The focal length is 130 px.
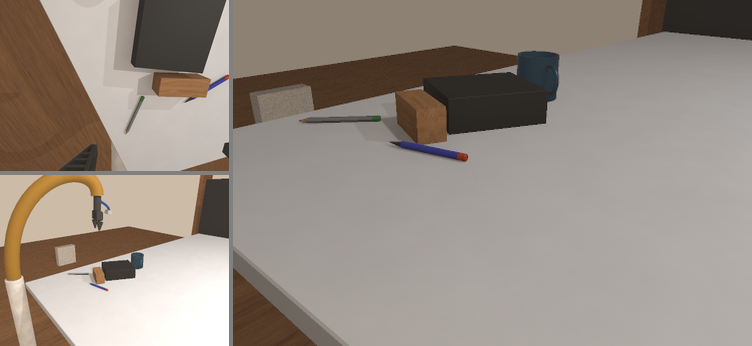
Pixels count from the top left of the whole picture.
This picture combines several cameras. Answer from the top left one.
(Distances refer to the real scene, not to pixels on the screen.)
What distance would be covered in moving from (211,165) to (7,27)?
253.0 centimetres

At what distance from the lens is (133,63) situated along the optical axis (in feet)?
0.940

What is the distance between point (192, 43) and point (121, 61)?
0.502 ft

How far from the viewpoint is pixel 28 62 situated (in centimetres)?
115.7

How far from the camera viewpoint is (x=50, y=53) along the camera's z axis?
1.135 metres

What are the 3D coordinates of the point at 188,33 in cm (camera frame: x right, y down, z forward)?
(14.2, -10.1, 25.9)

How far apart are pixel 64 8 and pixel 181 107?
1.253 ft

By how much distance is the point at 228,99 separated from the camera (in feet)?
1.224

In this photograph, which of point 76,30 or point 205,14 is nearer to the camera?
point 205,14

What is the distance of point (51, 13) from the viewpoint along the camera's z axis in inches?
11.49

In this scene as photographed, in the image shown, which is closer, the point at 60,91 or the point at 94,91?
the point at 94,91

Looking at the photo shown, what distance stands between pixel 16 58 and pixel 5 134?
2.743ft

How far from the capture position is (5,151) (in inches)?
57.73

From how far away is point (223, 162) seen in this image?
160.9cm

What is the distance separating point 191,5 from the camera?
0.244m

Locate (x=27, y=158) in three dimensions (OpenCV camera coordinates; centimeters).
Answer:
(-97.9, 82.3, 150.9)

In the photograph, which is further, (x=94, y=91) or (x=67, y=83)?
(x=67, y=83)
